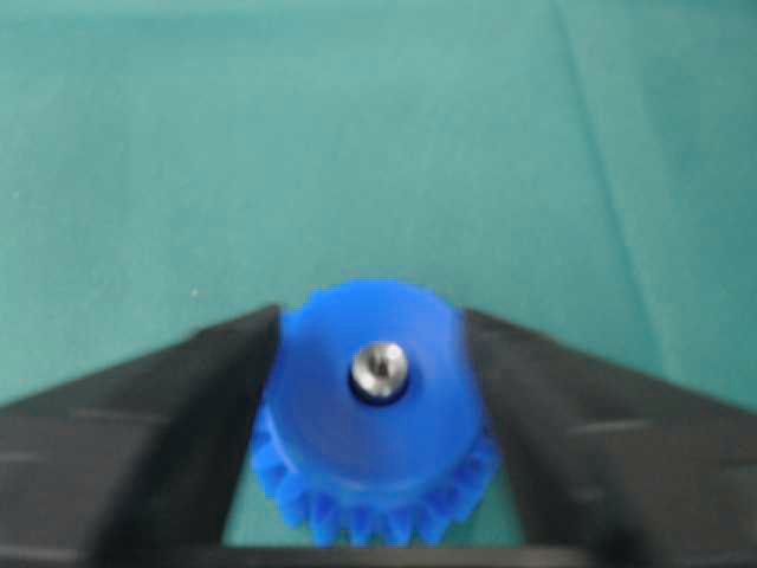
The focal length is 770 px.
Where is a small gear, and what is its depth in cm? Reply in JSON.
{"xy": [370, 410], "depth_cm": 16.5}
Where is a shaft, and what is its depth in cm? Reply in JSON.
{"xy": [380, 368], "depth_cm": 16.6}
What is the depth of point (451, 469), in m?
0.162
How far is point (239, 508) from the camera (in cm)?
19.9
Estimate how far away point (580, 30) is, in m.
0.277
